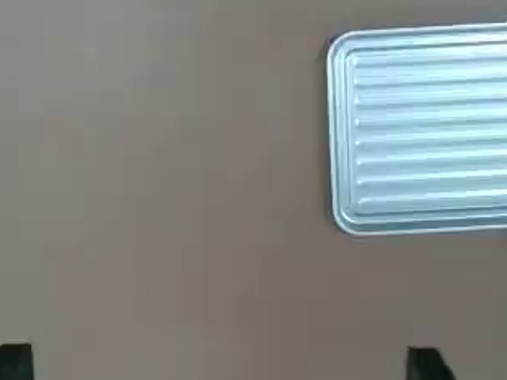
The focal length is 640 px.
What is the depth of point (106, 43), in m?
0.614
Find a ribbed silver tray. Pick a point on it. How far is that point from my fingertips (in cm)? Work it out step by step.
Where the fingertips would meet: pixel (224, 357), depth ≈ 15.6 cm
Ribbed silver tray: pixel (465, 125), depth ≈ 62.0 cm
Forward = object depth - fingertip depth = 62.0 - 15.6 = 46.4 cm
Right of the fingertips ≈ 20.9 cm
Down from the fingertips ≈ -7.5 cm
Total distance = sqrt(forward^2 + right^2 + down^2) = sqrt(46.4^2 + 20.9^2 + (-7.5)^2) = 51.4 cm
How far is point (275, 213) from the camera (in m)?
0.637
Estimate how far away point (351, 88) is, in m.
0.609
